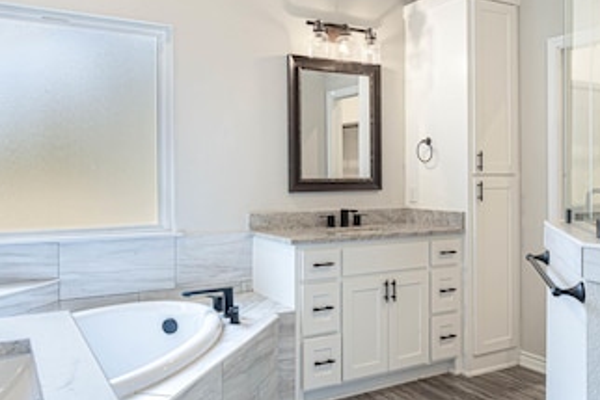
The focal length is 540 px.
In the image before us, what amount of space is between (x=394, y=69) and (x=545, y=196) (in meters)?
1.32

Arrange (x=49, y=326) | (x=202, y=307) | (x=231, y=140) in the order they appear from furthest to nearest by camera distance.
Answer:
(x=231, y=140), (x=202, y=307), (x=49, y=326)

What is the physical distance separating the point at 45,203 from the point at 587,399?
2.59 m

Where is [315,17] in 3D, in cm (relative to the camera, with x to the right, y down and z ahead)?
(11, -120, 351)

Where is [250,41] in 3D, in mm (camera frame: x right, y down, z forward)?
(-297, -970, 3283)

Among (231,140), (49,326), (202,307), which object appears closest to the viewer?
(49,326)

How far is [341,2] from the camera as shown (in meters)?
3.60

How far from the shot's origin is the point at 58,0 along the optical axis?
9.10 ft

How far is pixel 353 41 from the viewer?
3615 millimetres

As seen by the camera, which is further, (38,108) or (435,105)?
(435,105)

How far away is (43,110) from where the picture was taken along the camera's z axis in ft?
9.37

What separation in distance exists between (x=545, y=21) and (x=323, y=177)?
1.71m

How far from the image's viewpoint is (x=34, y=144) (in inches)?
112

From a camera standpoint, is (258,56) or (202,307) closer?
(202,307)

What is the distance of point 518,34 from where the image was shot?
138 inches

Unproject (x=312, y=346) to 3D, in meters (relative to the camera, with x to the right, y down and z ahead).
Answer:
(0.07, 0.78, 2.94)

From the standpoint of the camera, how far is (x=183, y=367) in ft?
6.66

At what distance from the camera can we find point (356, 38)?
3.63m

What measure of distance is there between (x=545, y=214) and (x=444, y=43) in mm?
1273

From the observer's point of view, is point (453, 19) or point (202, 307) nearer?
point (202, 307)

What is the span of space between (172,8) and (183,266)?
4.80 feet

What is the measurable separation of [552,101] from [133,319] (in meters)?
2.73

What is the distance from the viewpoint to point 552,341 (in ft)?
5.96
